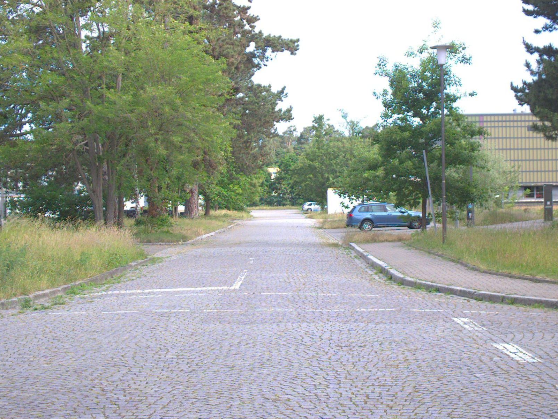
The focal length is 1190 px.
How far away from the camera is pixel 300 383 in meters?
9.65

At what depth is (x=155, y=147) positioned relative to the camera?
46944 millimetres

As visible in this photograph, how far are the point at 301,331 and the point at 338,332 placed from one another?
435 millimetres

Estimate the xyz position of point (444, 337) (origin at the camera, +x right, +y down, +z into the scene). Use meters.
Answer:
(1.78, 1.37, 12.91)

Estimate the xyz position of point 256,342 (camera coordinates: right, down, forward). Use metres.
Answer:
(-0.23, 1.38, 12.48)

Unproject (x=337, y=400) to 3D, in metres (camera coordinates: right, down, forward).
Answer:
(0.43, 1.40, 8.81)

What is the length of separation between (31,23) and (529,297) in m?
30.2

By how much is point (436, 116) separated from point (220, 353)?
106 ft

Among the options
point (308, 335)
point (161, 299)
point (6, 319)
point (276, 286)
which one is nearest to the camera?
point (308, 335)

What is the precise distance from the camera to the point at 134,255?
30.1 meters

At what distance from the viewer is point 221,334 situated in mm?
13351

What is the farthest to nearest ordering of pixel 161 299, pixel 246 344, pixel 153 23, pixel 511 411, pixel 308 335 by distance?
pixel 153 23, pixel 161 299, pixel 308 335, pixel 246 344, pixel 511 411

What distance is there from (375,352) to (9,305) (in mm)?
7417

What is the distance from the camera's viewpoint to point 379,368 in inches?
413

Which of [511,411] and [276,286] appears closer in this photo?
[511,411]

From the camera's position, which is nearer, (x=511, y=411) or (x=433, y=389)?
(x=511, y=411)

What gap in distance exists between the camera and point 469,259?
26289mm

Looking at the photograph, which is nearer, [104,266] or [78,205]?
[104,266]

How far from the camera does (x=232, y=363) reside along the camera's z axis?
10.9 meters

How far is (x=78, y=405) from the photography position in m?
8.69

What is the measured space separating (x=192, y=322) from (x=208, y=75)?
30768 millimetres

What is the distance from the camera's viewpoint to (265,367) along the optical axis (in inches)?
417

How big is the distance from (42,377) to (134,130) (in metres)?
35.5
